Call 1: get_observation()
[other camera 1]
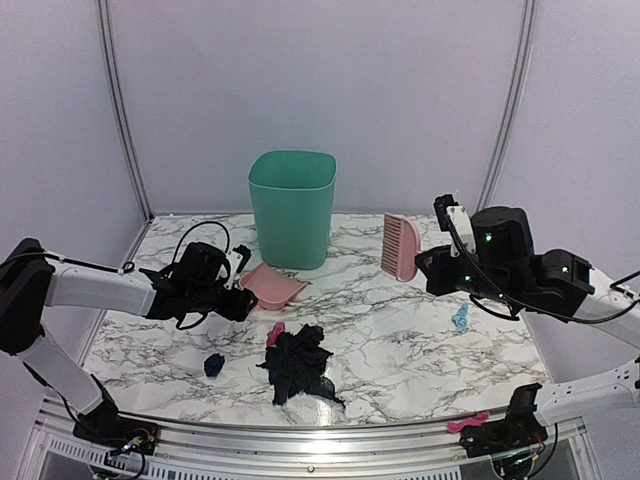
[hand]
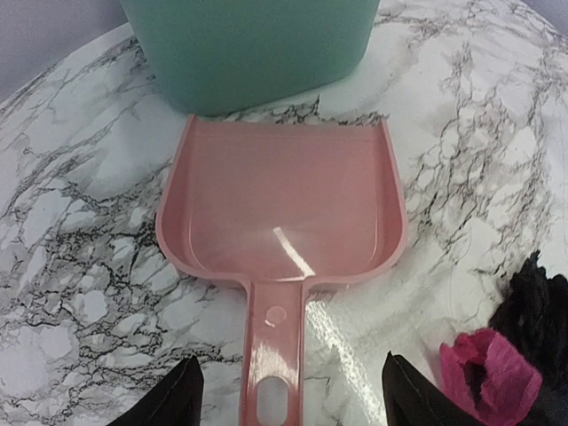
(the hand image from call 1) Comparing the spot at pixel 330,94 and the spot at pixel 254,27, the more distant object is the spot at pixel 330,94.
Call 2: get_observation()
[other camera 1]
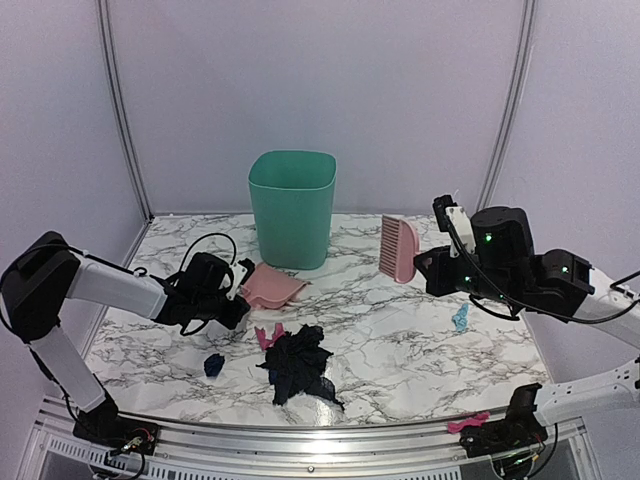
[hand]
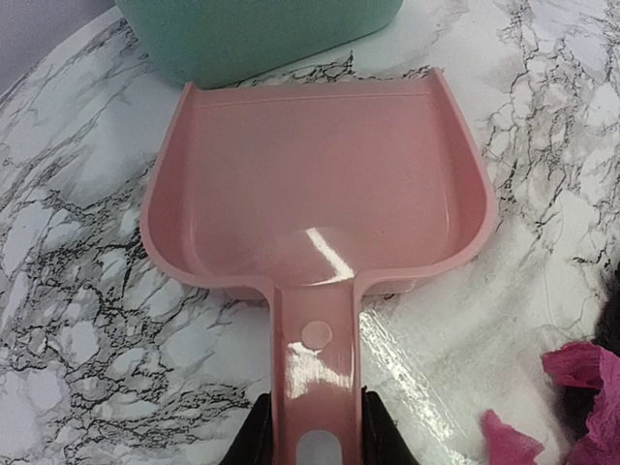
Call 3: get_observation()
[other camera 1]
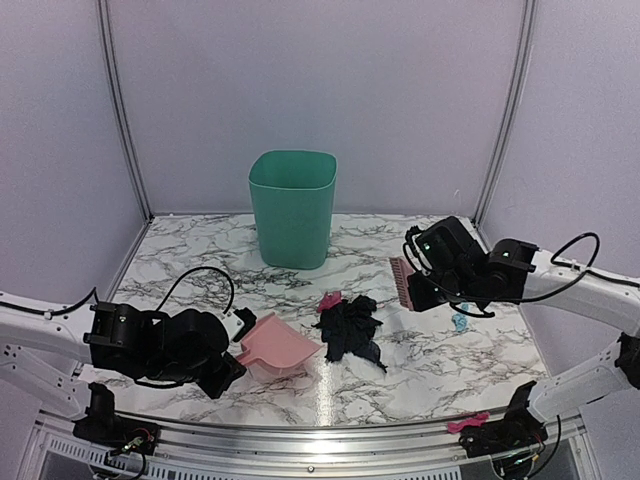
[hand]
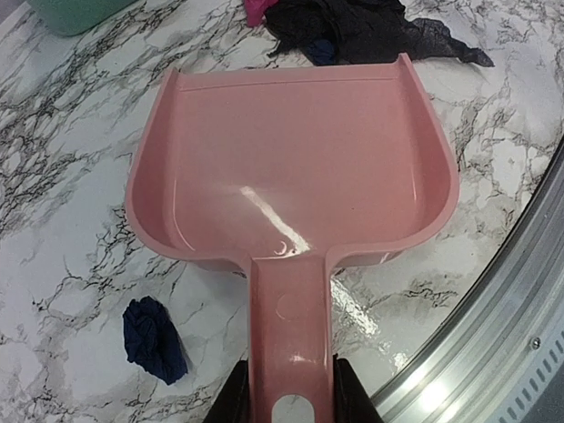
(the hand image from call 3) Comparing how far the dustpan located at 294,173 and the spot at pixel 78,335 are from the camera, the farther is the spot at pixel 78,335.
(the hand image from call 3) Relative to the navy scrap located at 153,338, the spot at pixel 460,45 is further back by 5.2 cm.
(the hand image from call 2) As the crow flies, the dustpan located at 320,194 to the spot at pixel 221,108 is 7.8 cm.
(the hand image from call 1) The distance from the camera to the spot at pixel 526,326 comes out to 13.7 cm.
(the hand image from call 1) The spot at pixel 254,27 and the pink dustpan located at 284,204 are 11.2 cm apart.
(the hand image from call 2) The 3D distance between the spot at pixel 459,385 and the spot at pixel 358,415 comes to 6.3 cm.
